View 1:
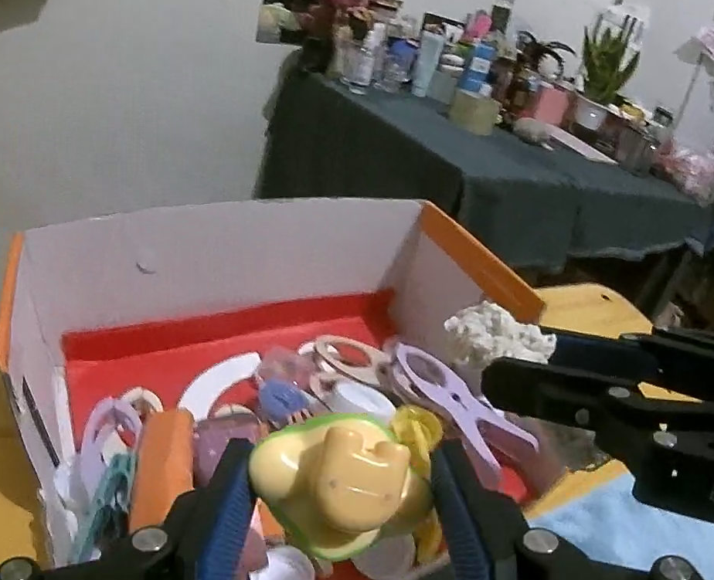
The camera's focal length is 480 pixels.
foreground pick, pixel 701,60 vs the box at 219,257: The box at 219,257
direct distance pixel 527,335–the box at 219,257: 19.9 centimetres
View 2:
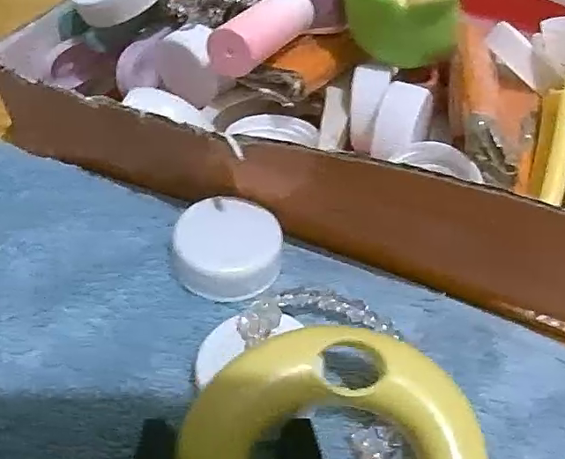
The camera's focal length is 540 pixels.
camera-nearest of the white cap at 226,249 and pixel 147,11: The white cap at 226,249
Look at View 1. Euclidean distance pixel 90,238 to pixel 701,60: 176.8 centimetres
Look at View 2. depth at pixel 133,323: 14.5 centimetres
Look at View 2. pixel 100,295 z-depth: 15.1 centimetres
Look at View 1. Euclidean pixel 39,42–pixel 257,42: 51.4 centimetres
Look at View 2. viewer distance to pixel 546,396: 13.3 centimetres
